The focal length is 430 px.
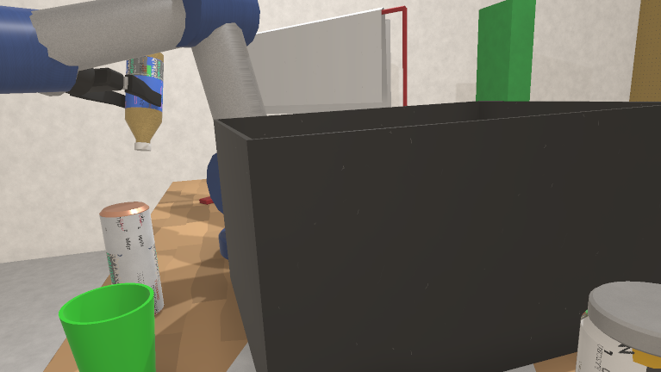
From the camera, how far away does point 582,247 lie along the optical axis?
38.1cm

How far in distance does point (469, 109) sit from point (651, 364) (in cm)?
46.6

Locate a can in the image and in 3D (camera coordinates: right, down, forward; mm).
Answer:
(132, 247), at (-220, 68, 468)

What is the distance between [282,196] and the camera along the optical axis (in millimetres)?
285

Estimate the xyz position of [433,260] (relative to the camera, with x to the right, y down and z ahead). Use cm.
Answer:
(7.9, 5.7, 33.4)

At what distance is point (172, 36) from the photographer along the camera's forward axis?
624 millimetres

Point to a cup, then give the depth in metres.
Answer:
[114, 346], 0.315 metres

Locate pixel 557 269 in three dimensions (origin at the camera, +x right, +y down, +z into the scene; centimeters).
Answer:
(19.4, 7.2, 37.7)

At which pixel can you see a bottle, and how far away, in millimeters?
(140, 109), 788 millimeters

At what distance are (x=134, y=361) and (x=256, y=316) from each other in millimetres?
102

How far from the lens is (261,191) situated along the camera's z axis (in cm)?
27.9

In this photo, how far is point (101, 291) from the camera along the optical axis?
1.192 feet

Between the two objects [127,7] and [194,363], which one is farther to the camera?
[127,7]

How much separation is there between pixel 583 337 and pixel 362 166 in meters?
0.186

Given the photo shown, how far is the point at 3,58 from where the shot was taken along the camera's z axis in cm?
50.6

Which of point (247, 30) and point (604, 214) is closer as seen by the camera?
point (604, 214)

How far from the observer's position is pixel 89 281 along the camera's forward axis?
2343mm

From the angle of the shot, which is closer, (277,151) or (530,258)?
(277,151)

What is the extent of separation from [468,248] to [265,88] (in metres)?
0.673

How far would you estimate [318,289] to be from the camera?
307mm
